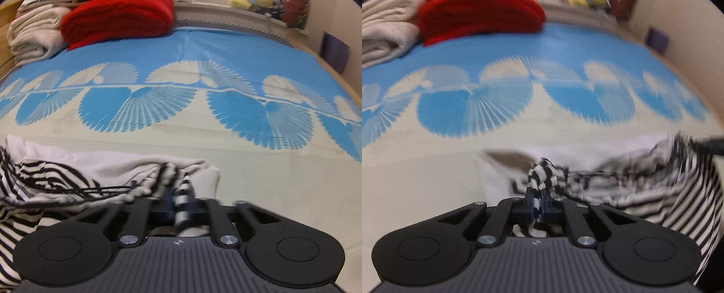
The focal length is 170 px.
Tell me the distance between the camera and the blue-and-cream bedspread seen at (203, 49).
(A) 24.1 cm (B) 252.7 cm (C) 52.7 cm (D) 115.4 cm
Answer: (C)
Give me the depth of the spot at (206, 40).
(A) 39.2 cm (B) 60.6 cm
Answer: (B)
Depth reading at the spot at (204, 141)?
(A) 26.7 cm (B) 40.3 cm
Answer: (A)
